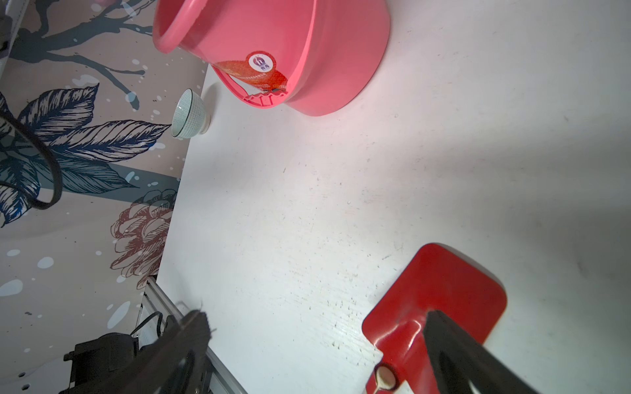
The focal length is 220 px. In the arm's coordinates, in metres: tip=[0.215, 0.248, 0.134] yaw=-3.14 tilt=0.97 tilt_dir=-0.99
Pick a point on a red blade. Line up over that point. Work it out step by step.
Red blade: at (433, 300)
Spot straight below the gripper: (402, 298)
Error right in the picture ≈ 0.021 m
Error up in the picture ≈ 0.000 m
Picture right, in the arm's axes = (cos(yaw), sin(yaw)) = (cos(-3.14), sin(-3.14)) = (-1.000, -0.002)
Picture up, in the arm's axes = (-sin(yaw), cos(yaw)) = (0.002, -1.000)
Move = error right × picture right + error up × picture up = 0.021 × (-1.000, -0.002) + 0.000 × (0.002, -1.000) = (-0.021, 0.000) m
Target = tip + move = (0.215, 0.248) + (-0.021, 0.000) = (0.194, 0.248) m
Length of the move = √((-0.021)² + 0.000²) = 0.021 m
Lined up before the move (within 0.02 m)? 0.021 ≥ 0.02, so no
